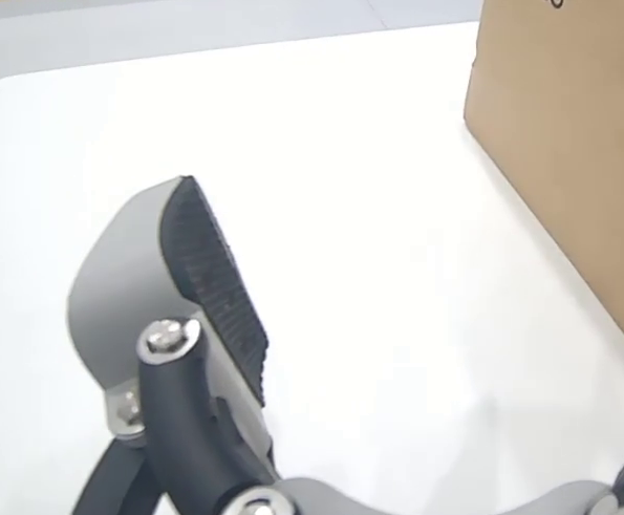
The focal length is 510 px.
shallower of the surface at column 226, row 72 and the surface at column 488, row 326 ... surface at column 488, row 326
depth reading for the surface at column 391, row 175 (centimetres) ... 36
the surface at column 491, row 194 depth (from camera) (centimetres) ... 33
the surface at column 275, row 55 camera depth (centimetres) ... 46
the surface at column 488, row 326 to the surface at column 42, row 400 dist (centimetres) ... 23
